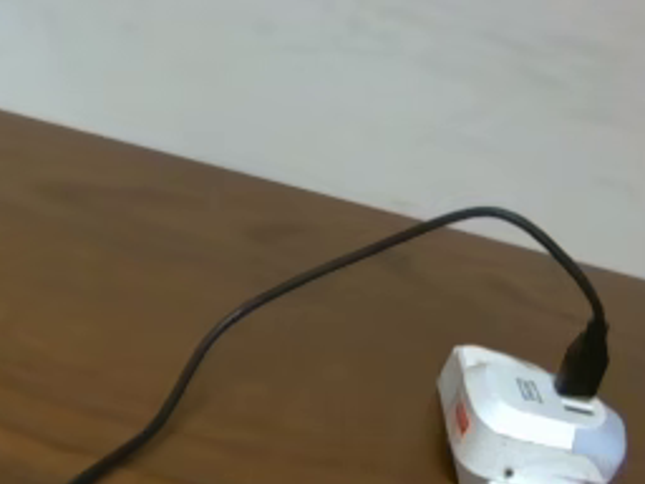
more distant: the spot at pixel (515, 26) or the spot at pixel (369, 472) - The spot at pixel (515, 26)
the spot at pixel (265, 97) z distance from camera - 60.0 cm
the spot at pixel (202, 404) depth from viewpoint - 37.1 cm
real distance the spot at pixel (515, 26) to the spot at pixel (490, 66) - 3.1 cm
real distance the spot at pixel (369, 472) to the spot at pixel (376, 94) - 31.5 cm
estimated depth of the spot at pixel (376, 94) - 60.0 cm
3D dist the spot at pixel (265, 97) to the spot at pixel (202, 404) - 29.1 cm
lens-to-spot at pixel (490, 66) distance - 59.2 cm
